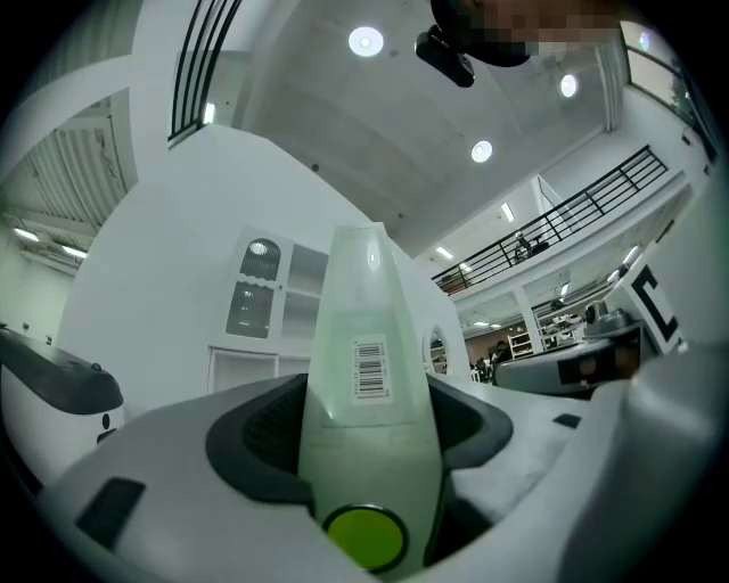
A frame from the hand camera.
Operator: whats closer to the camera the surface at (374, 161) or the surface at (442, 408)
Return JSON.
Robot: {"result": "surface at (442, 408)"}
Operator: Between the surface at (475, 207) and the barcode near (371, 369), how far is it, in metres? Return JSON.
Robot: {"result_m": 5.57}
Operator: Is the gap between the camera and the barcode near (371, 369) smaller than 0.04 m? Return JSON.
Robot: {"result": false}
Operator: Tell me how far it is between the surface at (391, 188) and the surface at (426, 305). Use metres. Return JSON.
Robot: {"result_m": 3.90}
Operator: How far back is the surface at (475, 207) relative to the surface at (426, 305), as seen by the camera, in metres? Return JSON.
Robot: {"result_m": 2.02}
